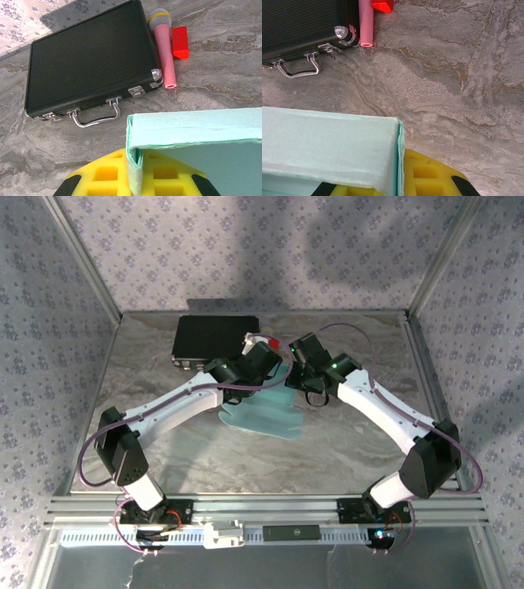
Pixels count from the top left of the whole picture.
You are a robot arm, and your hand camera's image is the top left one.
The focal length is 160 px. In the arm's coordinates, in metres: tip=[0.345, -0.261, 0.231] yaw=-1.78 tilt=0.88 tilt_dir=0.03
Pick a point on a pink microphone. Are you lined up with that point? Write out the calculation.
Pink microphone: at (164, 49)
Going straight down, the gripper lands at: (168, 163)
Offset right in the image ≈ 0.012 m (measured parallel to the ground, though from here the point appears left of the landing spot)
Offset up in the image ≈ 0.212 m
Image right, in the arm's axes = (cos(yaw), sin(yaw)) = (cos(-1.78), sin(-1.78)) = (-0.208, -0.978)
Image up, in the arm's axes = (-sin(yaw), cos(yaw)) = (0.978, -0.208)
Move = offset right × image right + offset up × image up = 0.012 × (-0.208, -0.978) + 0.212 × (0.978, -0.208) = (0.205, -0.056) m
Target = tip + move = (0.345, -0.261) + (0.205, -0.056) = (0.550, -0.317) m
Length of the move = √(0.205² + (-0.056)²) = 0.213 m
Lined up (within 0.02 m)? 0.213 ≥ 0.02, so no
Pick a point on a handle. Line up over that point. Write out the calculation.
Handle: at (97, 121)
Going straight down, the gripper lands at: (168, 163)
Offset right in the image ≈ -0.139 m
Offset up in the image ≈ 0.082 m
Image right, in the arm's axes = (cos(yaw), sin(yaw)) = (cos(-1.78), sin(-1.78)) = (-0.208, -0.978)
Image up, in the arm's axes = (-sin(yaw), cos(yaw)) = (0.978, -0.208)
Move = offset right × image right + offset up × image up = -0.139 × (-0.208, -0.978) + 0.082 × (0.978, -0.208) = (0.109, 0.119) m
Target = tip + move = (0.345, -0.261) + (0.109, 0.119) = (0.454, -0.142) m
Length of the move = √(0.109² + 0.119²) = 0.161 m
Lined up to begin with (within 0.02 m)? 0.161 ≥ 0.02, so no
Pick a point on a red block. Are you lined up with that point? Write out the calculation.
Red block: at (180, 43)
Going straight down, the gripper lands at: (168, 163)
Offset right in the image ≈ 0.044 m
Offset up in the image ≈ 0.220 m
Image right, in the arm's axes = (cos(yaw), sin(yaw)) = (cos(-1.78), sin(-1.78)) = (-0.208, -0.978)
Image up, in the arm's axes = (-sin(yaw), cos(yaw)) = (0.978, -0.208)
Move = offset right × image right + offset up × image up = 0.044 × (-0.208, -0.978) + 0.220 × (0.978, -0.208) = (0.206, -0.089) m
Target = tip + move = (0.345, -0.261) + (0.206, -0.089) = (0.551, -0.350) m
Length of the move = √(0.206² + (-0.089)²) = 0.224 m
Lined up (within 0.02 m)? 0.224 ≥ 0.02, so no
